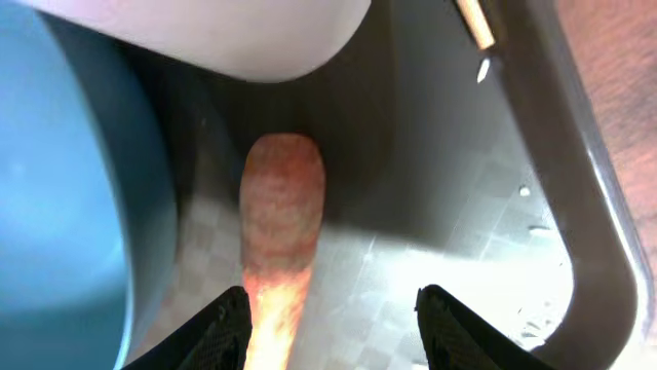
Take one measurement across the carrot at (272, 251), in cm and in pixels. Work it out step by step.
True size ≈ 2.6 cm
Endpoints: (241, 251), (315, 251)
Size in pixels = 315 - 241 = 74 px
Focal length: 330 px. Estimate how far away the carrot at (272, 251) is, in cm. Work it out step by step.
Distance = focal length × true size / size in pixels = 330 × 2.6 / 74 = 11.6 cm
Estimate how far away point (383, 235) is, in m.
0.124
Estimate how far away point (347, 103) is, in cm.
11.4
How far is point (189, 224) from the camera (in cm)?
14.1
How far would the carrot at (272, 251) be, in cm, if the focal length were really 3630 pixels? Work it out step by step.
Distance = focal length × true size / size in pixels = 3630 × 2.6 / 74 = 127.5 cm
